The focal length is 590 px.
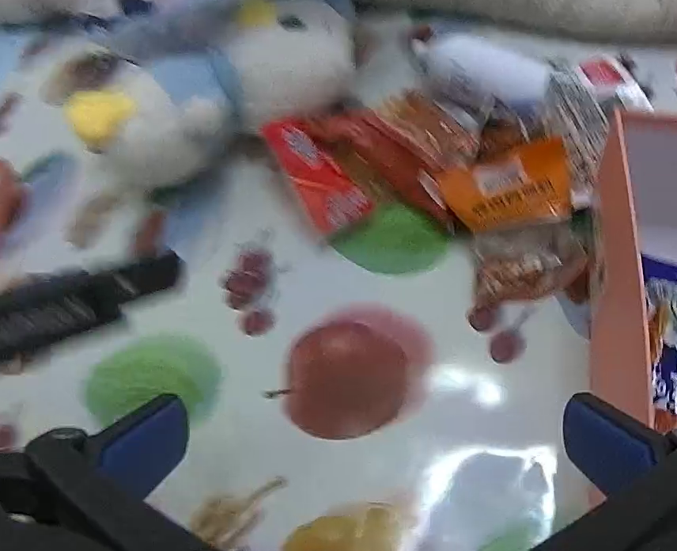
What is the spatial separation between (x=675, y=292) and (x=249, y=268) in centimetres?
31.0

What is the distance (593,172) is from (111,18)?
1.447 ft

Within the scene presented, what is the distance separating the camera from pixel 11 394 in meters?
0.411

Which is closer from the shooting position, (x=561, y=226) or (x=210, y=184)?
(x=561, y=226)

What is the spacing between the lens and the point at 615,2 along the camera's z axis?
48.3cm

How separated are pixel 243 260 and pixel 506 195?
20.3 centimetres

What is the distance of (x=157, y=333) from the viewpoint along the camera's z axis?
425 millimetres

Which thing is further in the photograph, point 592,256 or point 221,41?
point 221,41

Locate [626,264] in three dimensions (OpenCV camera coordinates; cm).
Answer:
(15.4, -0.6, 28.7)

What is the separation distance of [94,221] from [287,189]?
7.04 inches

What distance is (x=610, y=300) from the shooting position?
323 millimetres

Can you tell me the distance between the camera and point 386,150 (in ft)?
1.429

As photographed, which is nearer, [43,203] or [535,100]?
[535,100]

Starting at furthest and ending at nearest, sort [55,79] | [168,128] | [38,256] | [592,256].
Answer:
[55,79] → [38,256] → [168,128] → [592,256]

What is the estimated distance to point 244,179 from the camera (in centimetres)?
49.2

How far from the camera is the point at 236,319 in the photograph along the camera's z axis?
16.70 inches

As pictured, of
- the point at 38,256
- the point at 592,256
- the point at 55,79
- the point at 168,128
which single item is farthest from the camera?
the point at 55,79

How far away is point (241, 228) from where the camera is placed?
0.467m

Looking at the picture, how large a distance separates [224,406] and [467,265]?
0.654 ft

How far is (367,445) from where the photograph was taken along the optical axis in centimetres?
36.0

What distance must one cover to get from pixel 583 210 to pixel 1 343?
0.379 meters

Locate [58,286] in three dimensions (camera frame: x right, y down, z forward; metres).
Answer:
(-0.088, 0.004, 0.170)

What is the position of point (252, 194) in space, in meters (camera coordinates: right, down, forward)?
(-0.072, -0.067, 0.483)
